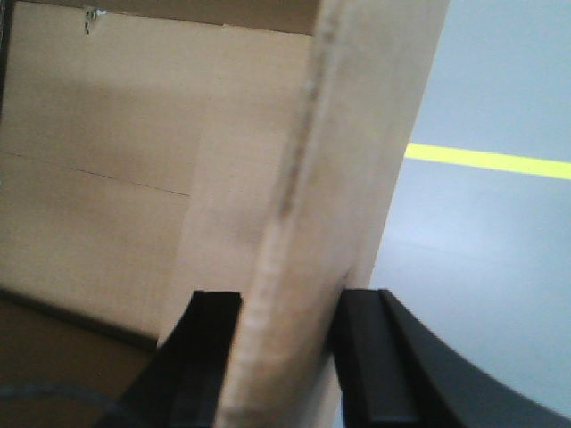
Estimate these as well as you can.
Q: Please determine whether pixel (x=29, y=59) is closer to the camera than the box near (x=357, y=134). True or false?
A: False.
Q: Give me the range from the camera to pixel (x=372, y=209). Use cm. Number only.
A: 14.4
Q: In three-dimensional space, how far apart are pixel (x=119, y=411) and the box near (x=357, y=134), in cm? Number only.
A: 6.4
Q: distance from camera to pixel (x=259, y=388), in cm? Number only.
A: 6.9
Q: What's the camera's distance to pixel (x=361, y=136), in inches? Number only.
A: 3.7
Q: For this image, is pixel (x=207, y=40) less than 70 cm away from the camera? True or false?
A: True.
